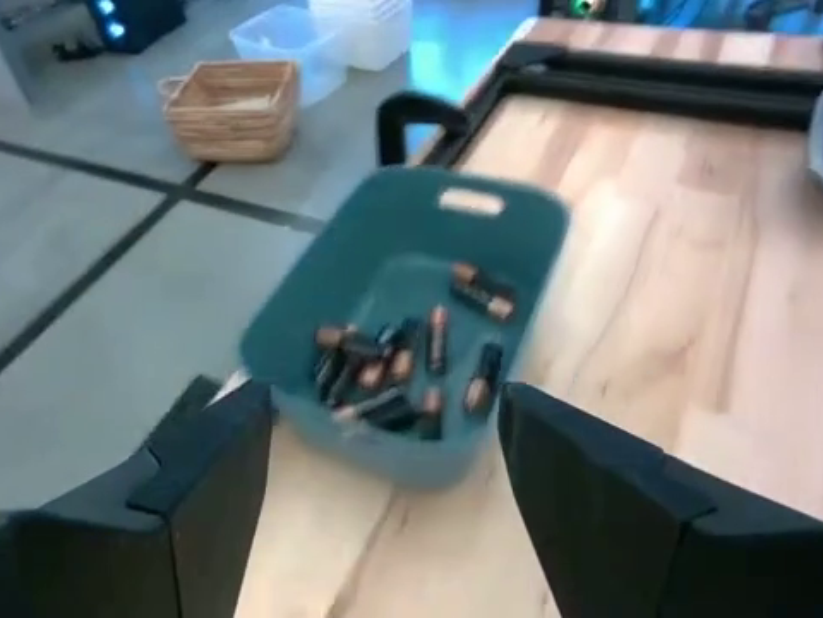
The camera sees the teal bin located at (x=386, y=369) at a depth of 37 centimetres.
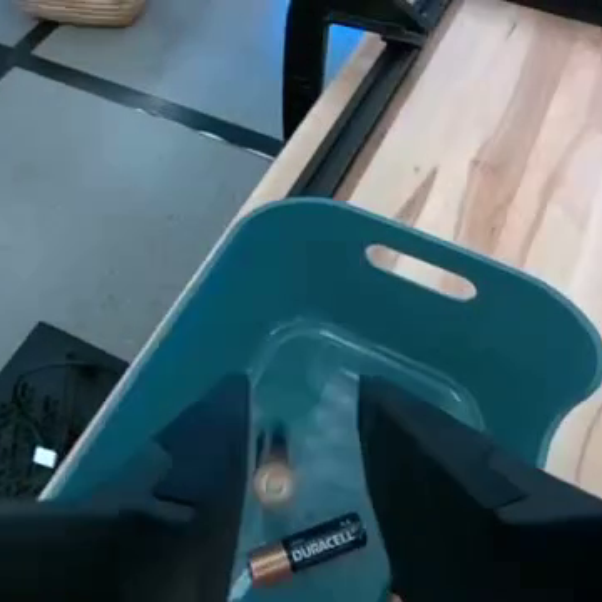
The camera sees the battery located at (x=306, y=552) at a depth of 22 centimetres.
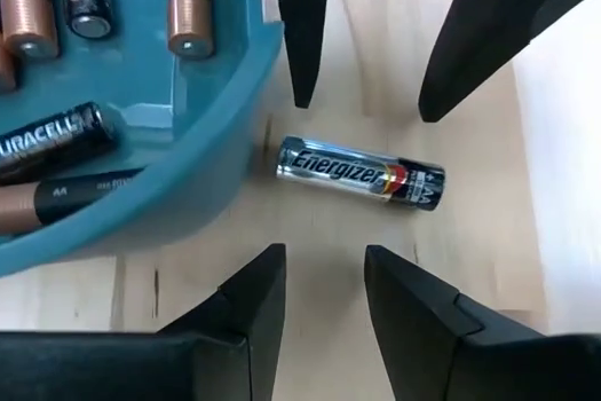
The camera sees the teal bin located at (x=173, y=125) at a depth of 12 centimetres.
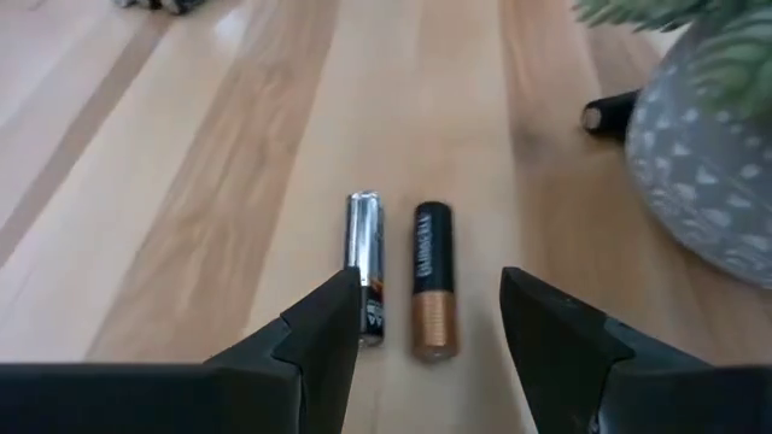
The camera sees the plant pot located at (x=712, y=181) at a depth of 10 centimetres.
